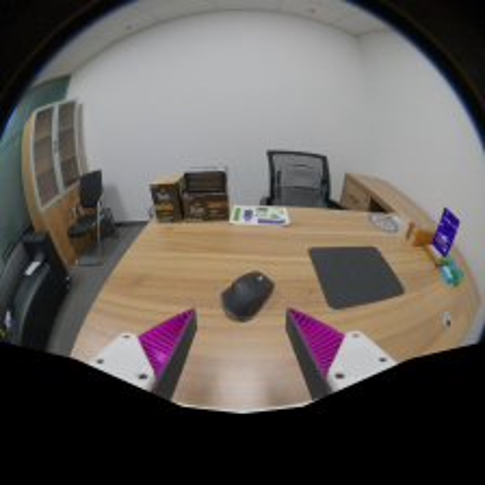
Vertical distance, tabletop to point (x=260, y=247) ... 0 mm
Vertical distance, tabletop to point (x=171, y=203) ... 75 mm
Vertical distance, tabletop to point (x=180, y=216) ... 22 mm
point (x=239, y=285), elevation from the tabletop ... 47 mm
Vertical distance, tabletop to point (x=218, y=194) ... 96 mm
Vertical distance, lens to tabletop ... 309 mm
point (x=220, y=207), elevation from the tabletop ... 51 mm
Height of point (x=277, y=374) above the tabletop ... 0 mm
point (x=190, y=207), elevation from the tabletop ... 56 mm
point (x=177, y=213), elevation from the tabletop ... 40 mm
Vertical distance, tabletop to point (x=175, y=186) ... 133 mm
